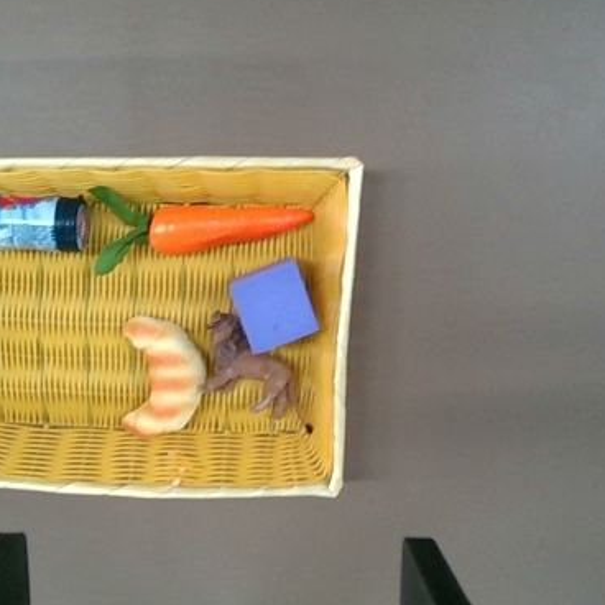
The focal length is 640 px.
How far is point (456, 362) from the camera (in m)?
0.587
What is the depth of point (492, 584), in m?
0.628
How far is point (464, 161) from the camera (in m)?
0.553
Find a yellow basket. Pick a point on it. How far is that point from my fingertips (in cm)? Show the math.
Where the fingertips would meet: pixel (222, 551), depth ≈ 16.4 cm
Yellow basket: pixel (120, 168), depth ≈ 49.9 cm
Forward = object depth − fingertip depth = 49.9 − 16.4 = 33.5 cm
Right of the fingertips ≈ -10.2 cm
Down from the fingertips ≈ -17.9 cm
Total distance = √(forward² + right² + down²) = √(33.5² + (-10.2)² + (-17.9)²) = 39.3 cm
